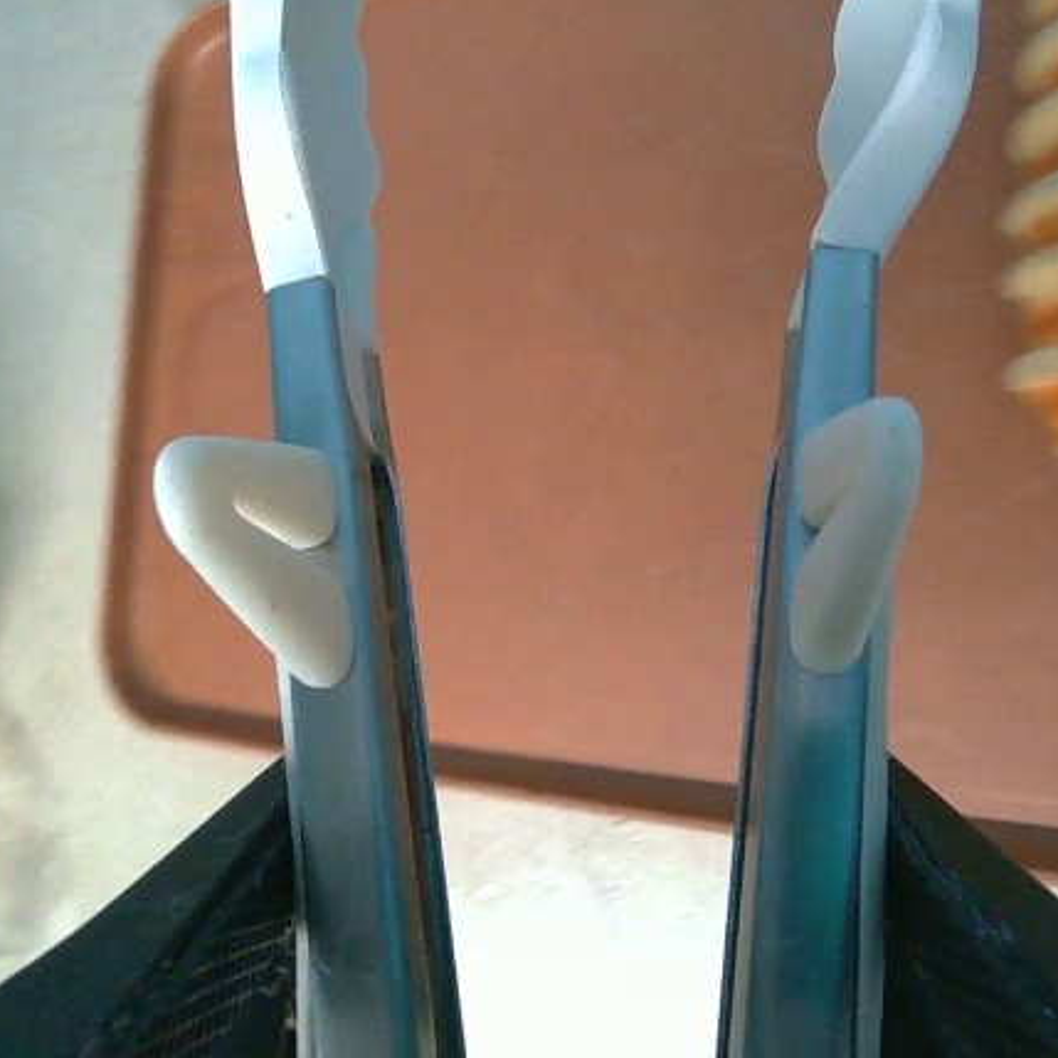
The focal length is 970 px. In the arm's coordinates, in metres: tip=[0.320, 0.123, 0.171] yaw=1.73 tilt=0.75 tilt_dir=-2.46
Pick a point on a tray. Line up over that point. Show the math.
Tray: pixel (602, 53)
Spot straight below the gripper: (582, 789)
Error right in the image ≈ -0.066 m, ignoring height (the point only appears right of the landing spot because of the viewpoint)
Error up in the image ≈ 0.184 m
Image right, in the arm's axes = (cos(yaw), sin(yaw)) = (cos(1.73), sin(1.73)) = (-0.159, 0.987)
Image up, in the arm's axes = (-sin(yaw), cos(yaw)) = (-0.987, -0.159)
Move = error right * image right + error up * image up = -0.066 * (-0.159, 0.987) + 0.184 * (-0.987, -0.159) = (-0.171, -0.094) m
Goal = tip + move = (0.320, 0.123) + (-0.171, -0.094) = (0.149, 0.029) m
Length of the move = sqrt((-0.171)^2 + (-0.094)^2) = 0.195 m
Lined up already (within 0.02 m)? 0.195 >= 0.02, so no
